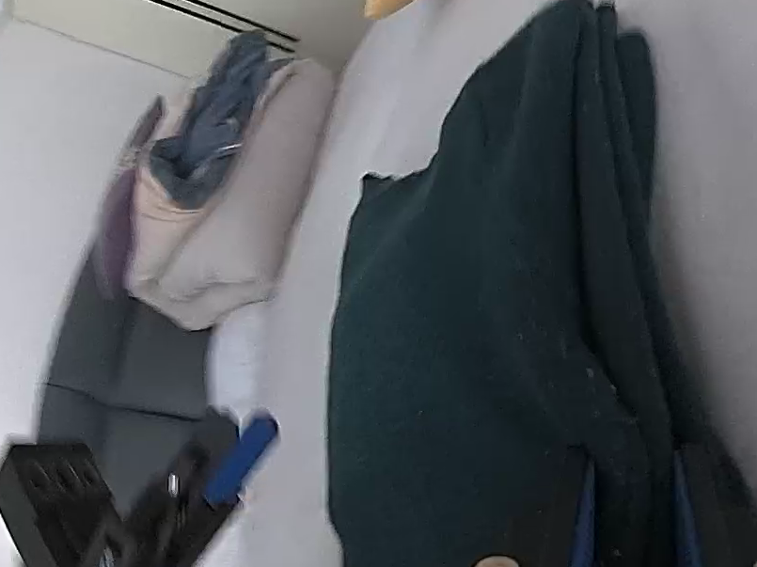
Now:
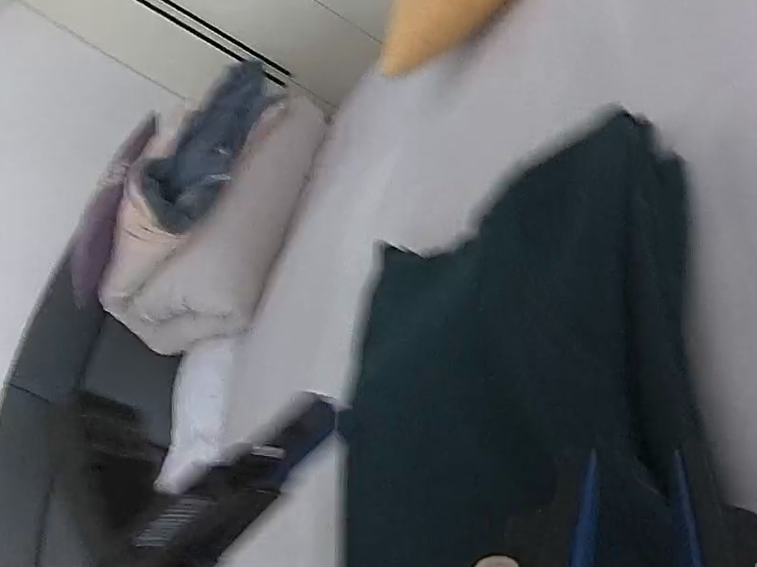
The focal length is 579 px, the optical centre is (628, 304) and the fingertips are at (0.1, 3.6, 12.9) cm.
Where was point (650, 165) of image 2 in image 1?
[608, 43]
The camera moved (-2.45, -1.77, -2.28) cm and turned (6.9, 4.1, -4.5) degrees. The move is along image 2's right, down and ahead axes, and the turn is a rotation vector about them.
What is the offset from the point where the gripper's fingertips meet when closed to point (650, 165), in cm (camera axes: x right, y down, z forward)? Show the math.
Same point in image 1: (608, 43)
Lens distortion: noticeable, but triangulation still works here
Corrected for the turn = (608, 43) rotated by (-6.9, -4.1, 4.5) degrees = (585, 120)
Shift in x = 585 - 650 = -65 px
Pixels from centre = 585 - 628 = -43 px
Depth = (focal length * move right - pixels from centre * move ahead) / shift = (579 * (-2.45) - (-43) * (-2.28)) / (-65) = (-1418.55 - 98.04) / (-65) = -1516.59 / (-65) = 23.3 cm
Right of the camera = (x - centre x) * depth / focal length = (650 - 628) * 23.3 / 579 = 0.9 cm
Down from the camera = (y - centre y) * depth / focal length = (165 - 304) * 23.3 / 579 = -5.6 cm
Offset = (right, down, depth) - fingertips = (0.9, -5.6, 23.3) - (0.1, 3.6, 12.9) = (0.8, -9.2, 10.4) cm
If I closed now, would that point be between the fingertips? no
